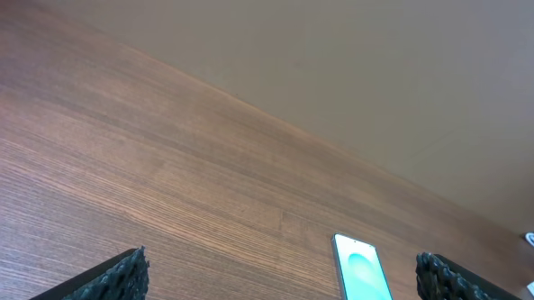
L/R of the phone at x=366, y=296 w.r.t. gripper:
Right.
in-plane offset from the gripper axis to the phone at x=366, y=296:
Right by 9.0 cm; down by 21.2 cm.
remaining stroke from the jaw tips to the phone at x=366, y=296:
16.1 cm.
